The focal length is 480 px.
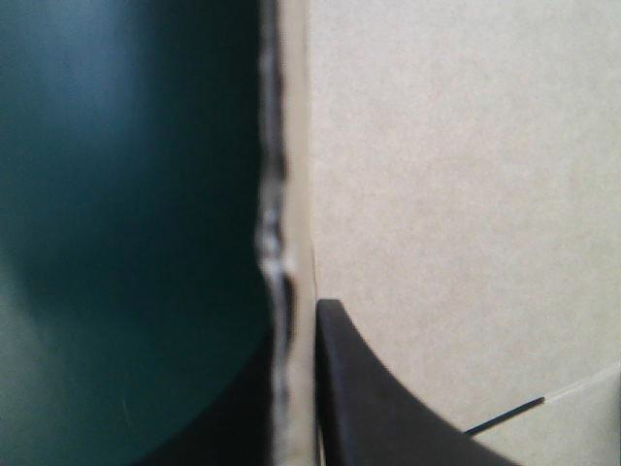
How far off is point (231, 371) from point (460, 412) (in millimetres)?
109

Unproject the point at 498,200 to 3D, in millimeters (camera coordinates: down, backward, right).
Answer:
(-4, -203, 80)

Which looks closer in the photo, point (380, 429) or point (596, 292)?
point (380, 429)

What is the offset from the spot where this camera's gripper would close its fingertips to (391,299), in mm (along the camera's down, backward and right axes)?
(5, -73, 32)

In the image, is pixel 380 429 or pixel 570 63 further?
pixel 570 63

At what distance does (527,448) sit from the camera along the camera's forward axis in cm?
23.1

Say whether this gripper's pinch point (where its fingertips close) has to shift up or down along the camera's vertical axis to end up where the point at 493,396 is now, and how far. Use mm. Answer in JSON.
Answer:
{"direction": "down", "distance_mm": 53}

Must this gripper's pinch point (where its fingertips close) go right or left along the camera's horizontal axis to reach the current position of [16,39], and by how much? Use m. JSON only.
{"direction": "left", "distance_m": 0.080}

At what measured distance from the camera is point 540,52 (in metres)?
0.198

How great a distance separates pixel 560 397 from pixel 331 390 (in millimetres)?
202

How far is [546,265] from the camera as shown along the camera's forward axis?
218mm

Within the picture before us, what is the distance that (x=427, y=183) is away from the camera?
190 millimetres

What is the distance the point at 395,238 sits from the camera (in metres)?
0.189

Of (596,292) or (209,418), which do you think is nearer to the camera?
(209,418)

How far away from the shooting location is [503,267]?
0.688 ft

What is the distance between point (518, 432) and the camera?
0.227 metres

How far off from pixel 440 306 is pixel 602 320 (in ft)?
0.309

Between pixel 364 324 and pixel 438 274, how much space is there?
0.123 feet

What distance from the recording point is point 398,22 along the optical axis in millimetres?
173

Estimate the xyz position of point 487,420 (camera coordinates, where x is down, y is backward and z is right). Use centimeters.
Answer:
(9.6, -21.9, 8.2)

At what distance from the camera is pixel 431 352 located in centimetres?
20.4

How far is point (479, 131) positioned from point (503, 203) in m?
0.033

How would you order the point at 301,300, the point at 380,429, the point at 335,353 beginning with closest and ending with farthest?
the point at 380,429 < the point at 335,353 < the point at 301,300

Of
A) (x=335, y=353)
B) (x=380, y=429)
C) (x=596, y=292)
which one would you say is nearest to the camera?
(x=380, y=429)

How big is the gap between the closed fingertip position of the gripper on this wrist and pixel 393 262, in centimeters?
7.8

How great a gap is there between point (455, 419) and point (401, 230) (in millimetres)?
92

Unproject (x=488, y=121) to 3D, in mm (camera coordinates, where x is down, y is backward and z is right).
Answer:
(-35, -195, 73)
